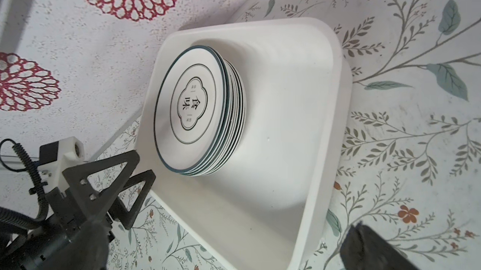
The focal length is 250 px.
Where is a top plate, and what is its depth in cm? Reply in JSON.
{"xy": [190, 106], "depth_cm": 40.5}
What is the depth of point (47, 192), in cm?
28.0
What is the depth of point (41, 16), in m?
0.418
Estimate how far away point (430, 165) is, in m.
0.212
